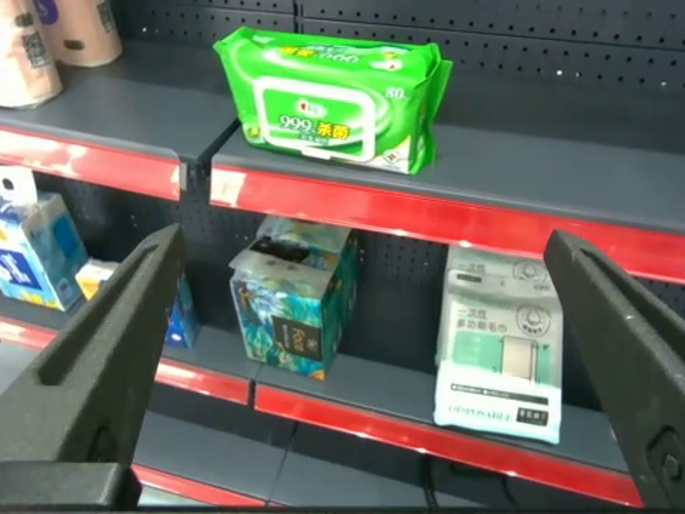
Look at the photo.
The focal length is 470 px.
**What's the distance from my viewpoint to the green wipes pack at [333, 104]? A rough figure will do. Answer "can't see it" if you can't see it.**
Approximately 40 cm.

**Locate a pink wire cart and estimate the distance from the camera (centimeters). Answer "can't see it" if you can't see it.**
can't see it

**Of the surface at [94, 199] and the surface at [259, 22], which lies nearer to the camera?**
Going with the surface at [259, 22].

